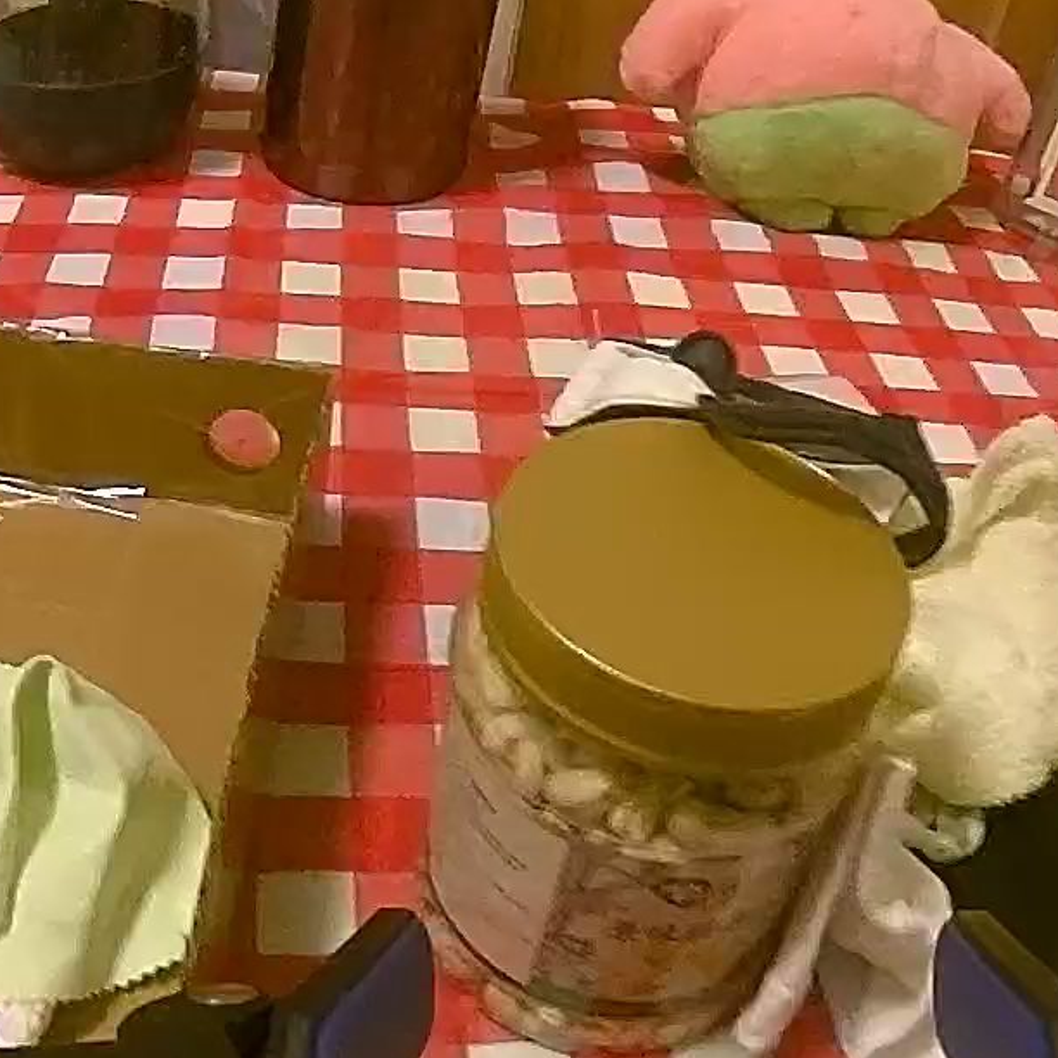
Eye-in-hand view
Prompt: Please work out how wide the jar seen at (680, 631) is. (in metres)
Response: 0.088 metres.

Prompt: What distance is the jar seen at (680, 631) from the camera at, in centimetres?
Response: 25.4 centimetres.

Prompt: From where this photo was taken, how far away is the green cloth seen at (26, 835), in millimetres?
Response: 285 millimetres.

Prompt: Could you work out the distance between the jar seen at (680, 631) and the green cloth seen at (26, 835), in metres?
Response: 0.172 metres.

